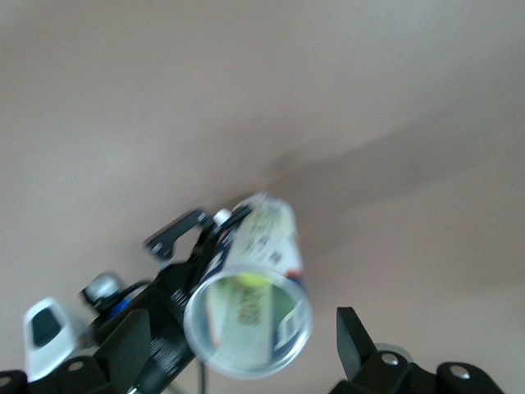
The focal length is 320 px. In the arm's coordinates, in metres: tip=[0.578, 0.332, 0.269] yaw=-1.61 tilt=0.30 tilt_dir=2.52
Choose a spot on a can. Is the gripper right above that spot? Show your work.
Can: at (248, 319)
Where the gripper would land: (258, 267)
Offset right in the picture ~ -0.011 m
Offset up in the picture ~ -0.059 m
Picture right, in the arm's axes = (cos(yaw), sin(yaw)) = (cos(-1.61), sin(-1.61)) = (-0.039, -0.999)
Picture up, in the arm's axes = (-sin(yaw), cos(yaw)) = (0.999, -0.039)
Move = offset right * picture right + offset up * picture up = -0.011 * (-0.039, -0.999) + (-0.059) * (0.999, -0.039) = (-0.059, 0.013) m
Goal = tip + move = (0.578, 0.332) + (-0.059, 0.013) = (0.519, 0.345) m
Distance to move = sqrt((-0.059)**2 + 0.013**2) = 0.060 m
Lined up (within 0.02 m)? 0.060 >= 0.02, so no
